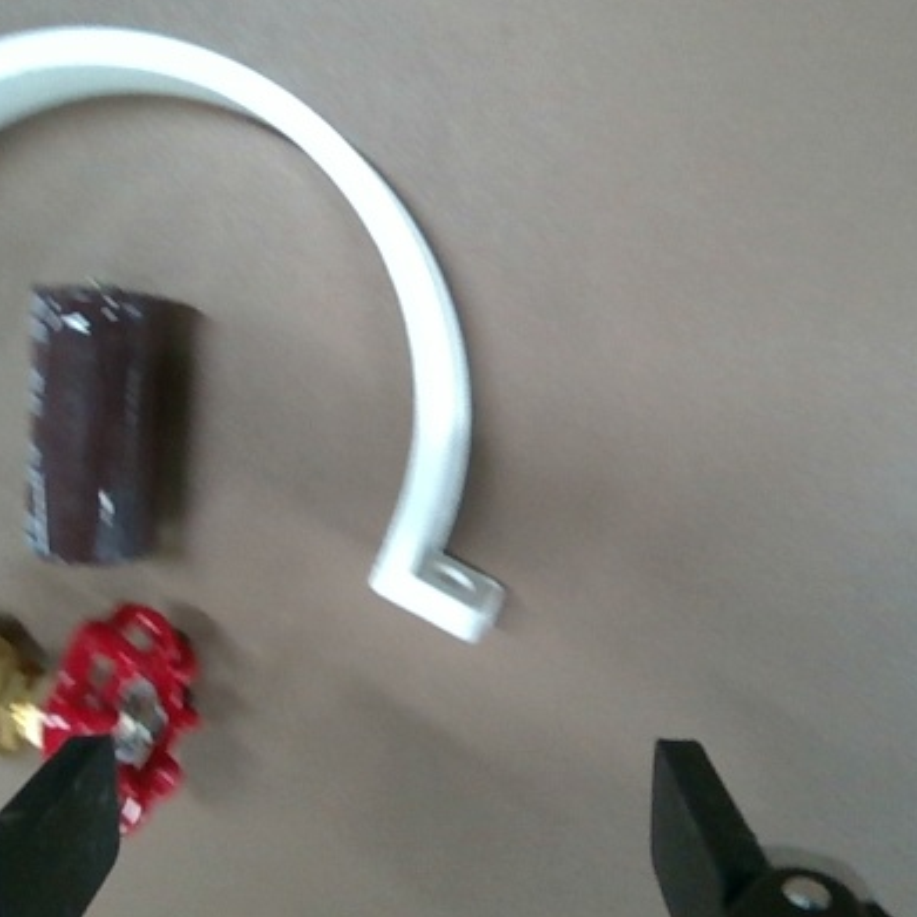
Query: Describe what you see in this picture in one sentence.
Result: A curved white bracket-like piece, a dark shiny cylinder and a red valve handle with a brass-coloured part lie on a plain brownish-grey surface, with black gripper fingers at the bottom.
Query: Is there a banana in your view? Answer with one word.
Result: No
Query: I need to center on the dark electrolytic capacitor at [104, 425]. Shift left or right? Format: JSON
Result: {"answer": "left"}
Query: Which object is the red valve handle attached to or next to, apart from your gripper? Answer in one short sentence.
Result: The red handle is next to a brass-coloured metal piece at the left edge.
